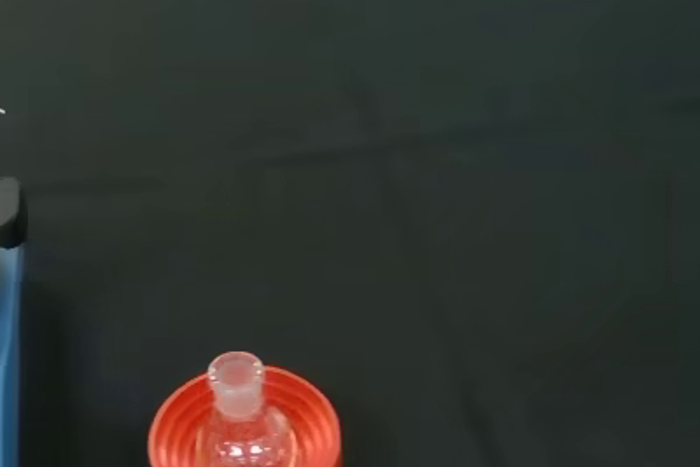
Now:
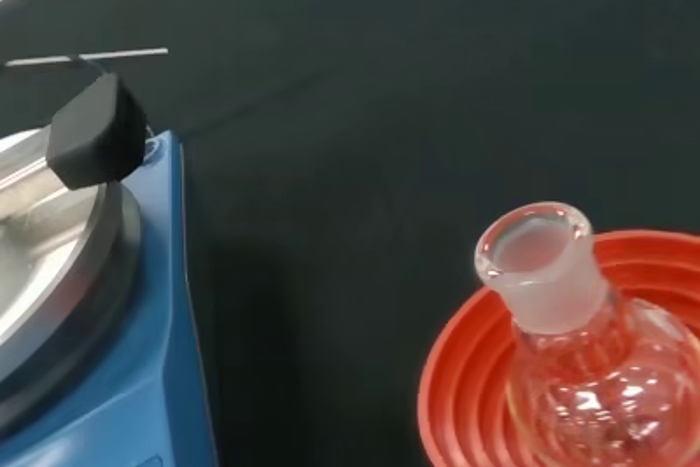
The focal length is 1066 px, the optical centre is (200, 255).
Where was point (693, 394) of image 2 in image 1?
[284, 460]
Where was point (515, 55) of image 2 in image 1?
[243, 221]
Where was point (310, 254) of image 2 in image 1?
[87, 310]
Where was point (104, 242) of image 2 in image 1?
out of view
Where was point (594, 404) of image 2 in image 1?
[237, 454]
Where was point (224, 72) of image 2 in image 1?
[47, 149]
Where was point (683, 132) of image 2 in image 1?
[319, 309]
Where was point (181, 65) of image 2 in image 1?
[13, 128]
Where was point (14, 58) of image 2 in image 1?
out of view
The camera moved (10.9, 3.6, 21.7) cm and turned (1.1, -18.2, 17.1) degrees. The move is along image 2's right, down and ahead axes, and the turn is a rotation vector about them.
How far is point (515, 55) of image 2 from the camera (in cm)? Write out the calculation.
Match in image 1: (243, 221)
Lens distortion: small
Corrected for the turn = (243, 221) rotated by (-1.1, 18.2, -17.1) degrees = (583, 175)
Parallax in y = 175 − 55 = 120 px
Pixels from centre = 175 − 255 = -80 px
Depth = (focal length × move down − pixels from centre × move ahead) / parallax = (1066 × 3.6 − (-80) × 21.7) / 120 = (3837.6 − (-1736)) / 120 = 5573.6 / 120 = 46.4 cm
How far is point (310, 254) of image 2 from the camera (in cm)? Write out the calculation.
Match in image 1: (87, 310)
Lens distortion: small
Corrected for the turn = (87, 310) rotated by (-1.1, 18.2, -17.1) degrees = (449, 312)
Parallax in x = 449 − 310 = 139 px
Pixels from centre = 449 − 200 = 249 px
Depth = (focal length × move right − pixels from centre × move ahead) / parallax = (1066 × 10.9 − 249 × 21.7) / 139 = (11619.4 − 5403.3) / 139 = 6216.1 / 139 = 44.7 cm
